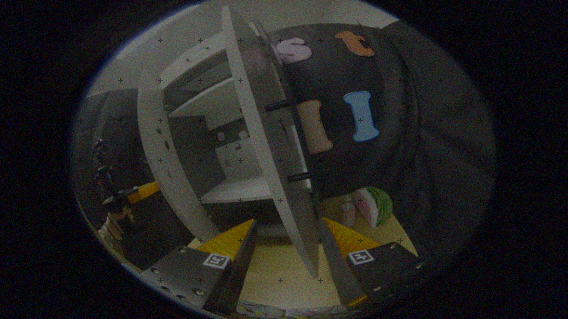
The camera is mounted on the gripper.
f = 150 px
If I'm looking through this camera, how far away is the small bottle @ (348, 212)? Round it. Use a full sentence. The camera is separated from the small bottle @ (348, 212) by 18 inches.
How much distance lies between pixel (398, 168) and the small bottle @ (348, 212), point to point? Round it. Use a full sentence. Between pixel (398, 168) and the small bottle @ (348, 212), the distance is 15 inches.
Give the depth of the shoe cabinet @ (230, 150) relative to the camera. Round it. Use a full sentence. The shoe cabinet @ (230, 150) lies at roughly 23 inches from the camera.
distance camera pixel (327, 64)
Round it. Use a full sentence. Seen from the camera, pixel (327, 64) lies at a depth of 17 inches.
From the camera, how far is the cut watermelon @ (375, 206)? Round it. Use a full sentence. The camera is separated from the cut watermelon @ (375, 206) by 16 inches.
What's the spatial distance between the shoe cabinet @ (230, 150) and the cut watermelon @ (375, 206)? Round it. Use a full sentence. The 3D distance between the shoe cabinet @ (230, 150) and the cut watermelon @ (375, 206) comes to 25 inches.
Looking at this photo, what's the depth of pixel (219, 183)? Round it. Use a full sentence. From the lens, pixel (219, 183) is about 23 inches away.
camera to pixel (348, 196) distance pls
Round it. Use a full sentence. The camera is separated from pixel (348, 196) by 18 inches.
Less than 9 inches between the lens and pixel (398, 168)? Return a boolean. False
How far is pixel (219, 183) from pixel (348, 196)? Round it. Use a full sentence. Pixel (219, 183) and pixel (348, 196) are 21 inches apart.
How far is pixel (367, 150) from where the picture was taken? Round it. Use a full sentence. Seen from the camera, pixel (367, 150) lies at a depth of 22 inches.
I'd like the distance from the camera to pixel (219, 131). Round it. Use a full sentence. In this image, the depth of pixel (219, 131) is roughly 22 inches.
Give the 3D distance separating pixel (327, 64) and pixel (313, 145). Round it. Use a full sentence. From pixel (327, 64) to pixel (313, 145) it is 17 inches.
